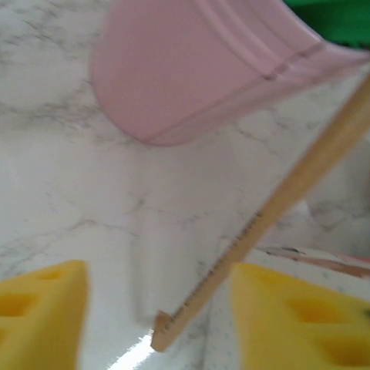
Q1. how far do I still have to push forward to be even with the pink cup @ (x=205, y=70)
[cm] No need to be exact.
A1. ~5 centimeters.

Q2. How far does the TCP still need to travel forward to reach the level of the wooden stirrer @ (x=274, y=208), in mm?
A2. ~21 millimeters.

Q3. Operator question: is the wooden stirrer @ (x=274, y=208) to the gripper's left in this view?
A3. Nope.

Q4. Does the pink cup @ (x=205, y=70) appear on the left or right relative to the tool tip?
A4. Right.

